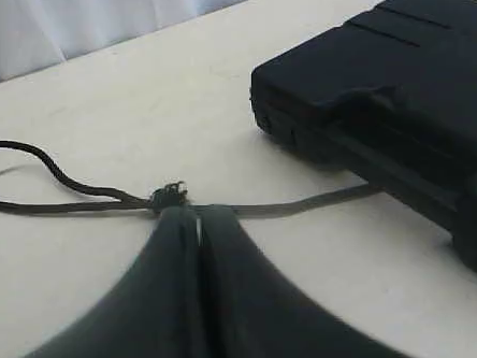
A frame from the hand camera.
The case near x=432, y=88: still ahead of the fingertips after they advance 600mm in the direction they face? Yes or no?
No.
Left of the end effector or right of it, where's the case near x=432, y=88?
Relative to the end effector, the case near x=432, y=88 falls on the right.
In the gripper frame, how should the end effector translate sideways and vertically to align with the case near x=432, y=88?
To line the gripper up with the case near x=432, y=88 in its own frame, it should move 161mm to the right and 31mm down.
